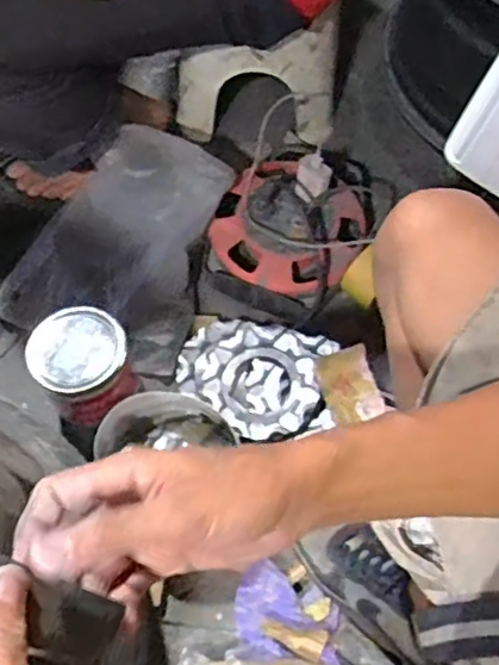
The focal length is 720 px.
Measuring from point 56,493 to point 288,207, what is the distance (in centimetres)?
60.9

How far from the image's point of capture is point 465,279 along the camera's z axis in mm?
566

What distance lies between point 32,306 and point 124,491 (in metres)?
0.598

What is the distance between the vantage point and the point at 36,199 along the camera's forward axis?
1036mm

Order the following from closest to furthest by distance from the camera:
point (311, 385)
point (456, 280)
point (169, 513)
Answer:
1. point (169, 513)
2. point (456, 280)
3. point (311, 385)

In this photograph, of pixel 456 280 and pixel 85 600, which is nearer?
pixel 85 600

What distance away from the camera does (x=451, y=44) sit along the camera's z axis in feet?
3.049

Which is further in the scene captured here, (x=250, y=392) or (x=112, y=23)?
(x=250, y=392)

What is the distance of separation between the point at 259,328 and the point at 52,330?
0.820 feet

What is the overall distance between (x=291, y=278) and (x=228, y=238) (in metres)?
0.098

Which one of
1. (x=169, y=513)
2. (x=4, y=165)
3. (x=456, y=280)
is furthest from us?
(x=4, y=165)

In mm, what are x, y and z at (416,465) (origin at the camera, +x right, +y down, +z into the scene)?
(91, 71, 388)

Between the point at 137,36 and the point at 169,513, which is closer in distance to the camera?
the point at 169,513

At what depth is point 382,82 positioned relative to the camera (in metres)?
1.089

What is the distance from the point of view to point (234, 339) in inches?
35.28

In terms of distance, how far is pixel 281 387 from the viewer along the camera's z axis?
0.881 meters

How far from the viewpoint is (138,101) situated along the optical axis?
1.004 metres

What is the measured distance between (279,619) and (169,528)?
1.602ft

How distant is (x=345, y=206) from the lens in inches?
36.20

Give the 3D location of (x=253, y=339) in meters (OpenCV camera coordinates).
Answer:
(0.006, 0.006, 0.887)

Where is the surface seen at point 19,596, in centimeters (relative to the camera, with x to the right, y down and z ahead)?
(-9.9, 11.4, 32.6)

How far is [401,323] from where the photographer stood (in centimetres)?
60.0

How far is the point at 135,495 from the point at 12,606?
77mm
